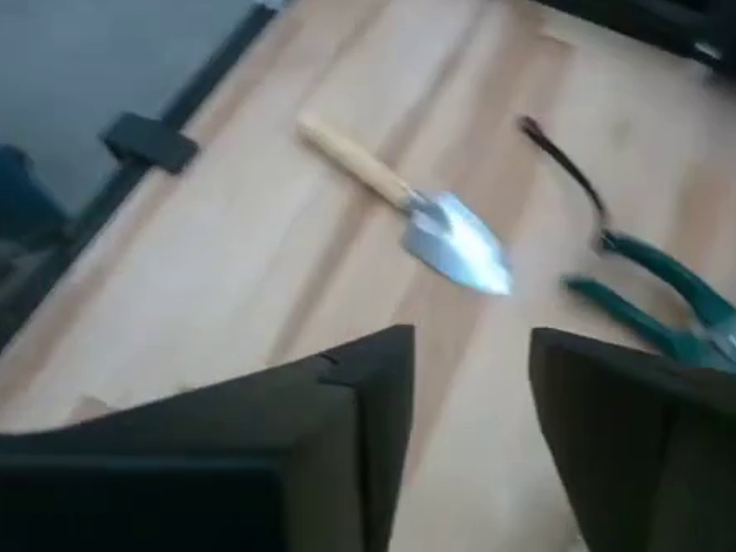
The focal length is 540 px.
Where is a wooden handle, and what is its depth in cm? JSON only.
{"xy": [344, 150], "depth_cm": 34.6}
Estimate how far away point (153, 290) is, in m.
0.31
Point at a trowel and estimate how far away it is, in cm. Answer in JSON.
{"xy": [450, 239], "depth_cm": 33.1}
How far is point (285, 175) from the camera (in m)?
0.35
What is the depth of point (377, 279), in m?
0.32
